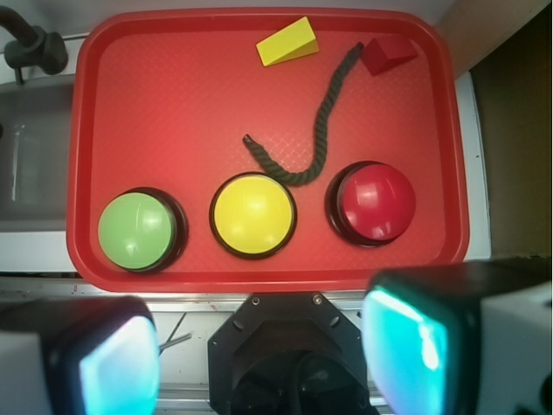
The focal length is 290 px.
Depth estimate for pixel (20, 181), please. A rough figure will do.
300 mm
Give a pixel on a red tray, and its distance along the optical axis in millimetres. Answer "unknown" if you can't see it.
(259, 95), 308 mm
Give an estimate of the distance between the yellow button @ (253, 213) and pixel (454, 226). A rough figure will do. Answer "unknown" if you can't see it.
213 mm
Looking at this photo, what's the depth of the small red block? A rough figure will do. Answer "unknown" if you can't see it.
291 mm
